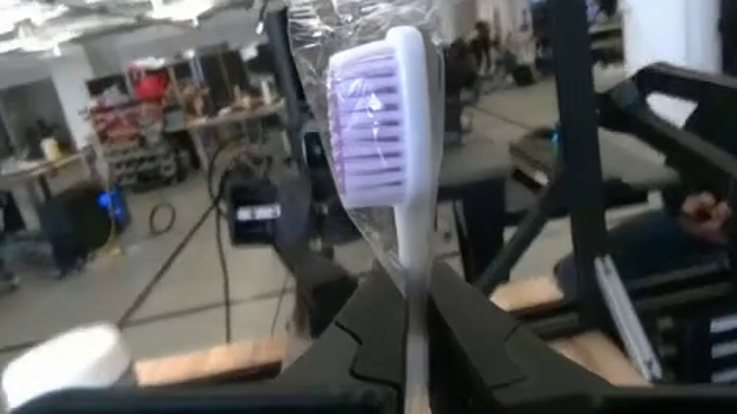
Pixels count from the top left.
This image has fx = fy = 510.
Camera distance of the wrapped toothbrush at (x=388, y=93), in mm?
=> I'd estimate 85mm.
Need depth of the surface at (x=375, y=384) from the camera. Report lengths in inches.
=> 2.3in or so.
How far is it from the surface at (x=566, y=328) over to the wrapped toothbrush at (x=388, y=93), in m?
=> Around 0.684m, point to point.
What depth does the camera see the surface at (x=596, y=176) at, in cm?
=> Around 62.8cm.
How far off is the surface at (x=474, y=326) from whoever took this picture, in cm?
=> Close to 7.5cm.
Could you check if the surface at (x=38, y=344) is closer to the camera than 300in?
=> Yes
